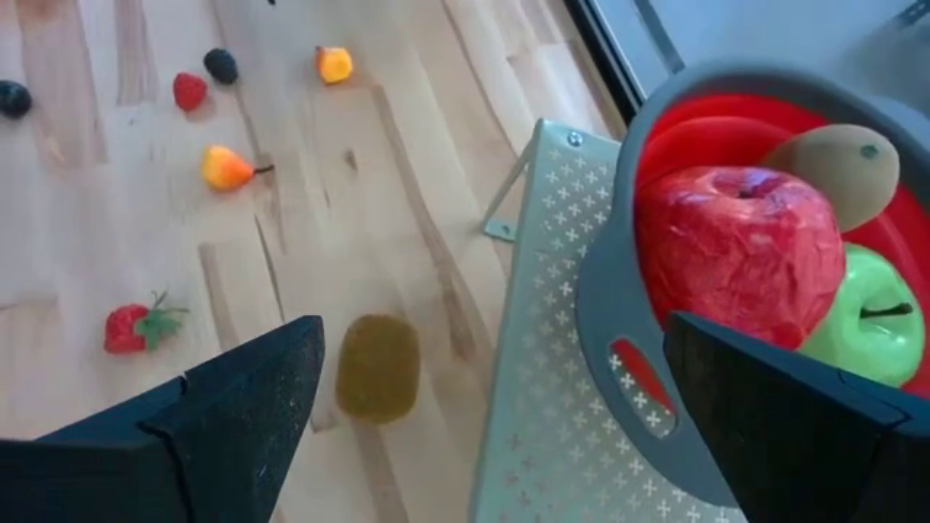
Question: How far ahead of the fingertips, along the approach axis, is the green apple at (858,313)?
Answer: 8.1cm

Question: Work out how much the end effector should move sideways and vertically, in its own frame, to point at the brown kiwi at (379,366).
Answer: 6.5cm left, 11.8cm down

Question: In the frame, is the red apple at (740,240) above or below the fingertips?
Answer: Above

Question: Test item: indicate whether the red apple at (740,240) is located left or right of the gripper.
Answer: Right

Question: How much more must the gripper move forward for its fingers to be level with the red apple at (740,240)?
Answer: 5.1cm

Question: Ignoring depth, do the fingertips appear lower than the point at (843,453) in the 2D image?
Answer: No

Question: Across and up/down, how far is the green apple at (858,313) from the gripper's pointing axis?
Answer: 15.5cm right, 3.5cm down

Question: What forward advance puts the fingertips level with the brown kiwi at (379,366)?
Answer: 16.6cm

